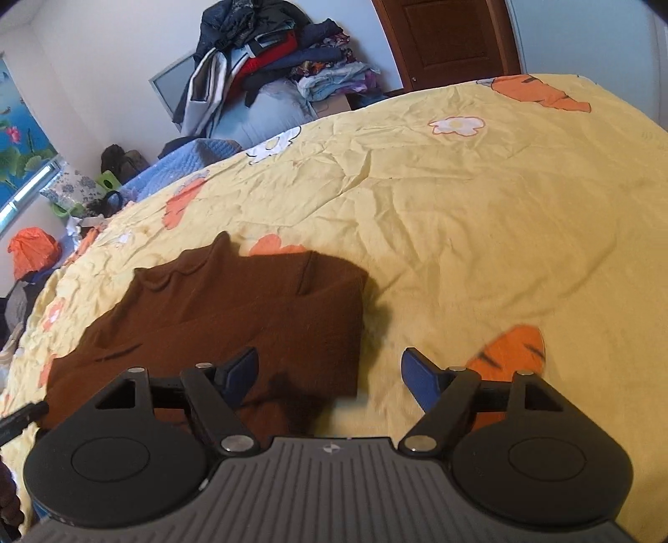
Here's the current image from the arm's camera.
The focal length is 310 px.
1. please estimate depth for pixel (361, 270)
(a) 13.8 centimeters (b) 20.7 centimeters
(b) 20.7 centimeters
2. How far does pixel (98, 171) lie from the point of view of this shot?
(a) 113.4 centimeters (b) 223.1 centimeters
(b) 223.1 centimeters
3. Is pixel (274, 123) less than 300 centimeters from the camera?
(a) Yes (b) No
(a) Yes
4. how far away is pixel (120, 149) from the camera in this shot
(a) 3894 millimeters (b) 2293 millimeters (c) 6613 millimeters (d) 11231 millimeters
(b) 2293 millimeters
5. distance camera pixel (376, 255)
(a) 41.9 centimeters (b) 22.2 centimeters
(b) 22.2 centimeters
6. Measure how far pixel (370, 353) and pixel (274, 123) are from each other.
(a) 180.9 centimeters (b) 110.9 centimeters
(a) 180.9 centimeters
